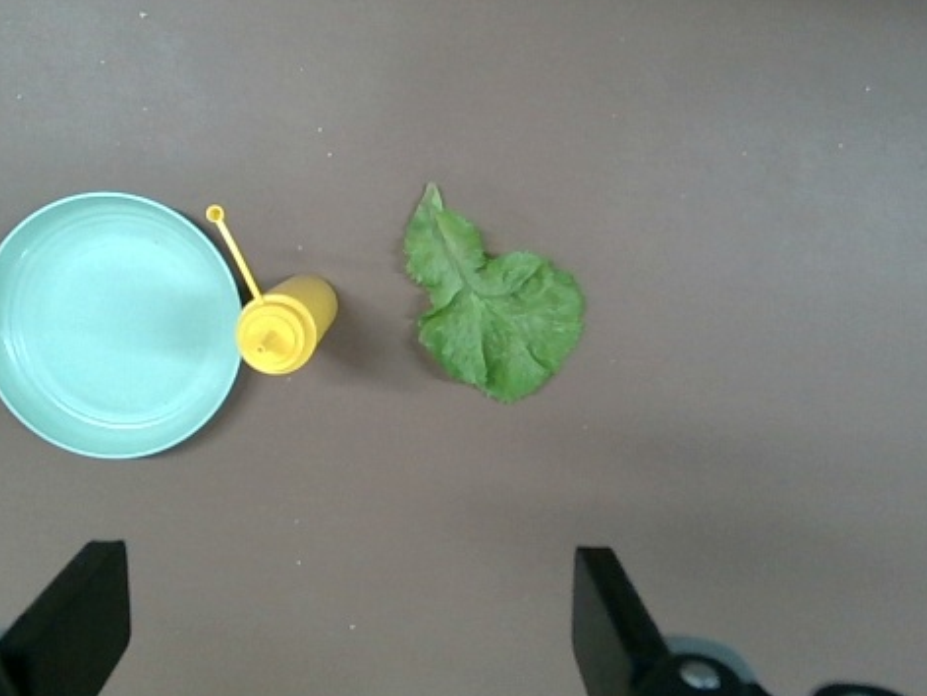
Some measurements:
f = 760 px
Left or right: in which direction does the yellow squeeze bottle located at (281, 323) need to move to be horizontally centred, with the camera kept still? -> right
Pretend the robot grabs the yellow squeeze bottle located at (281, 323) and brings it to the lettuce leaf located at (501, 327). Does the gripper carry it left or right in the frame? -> right
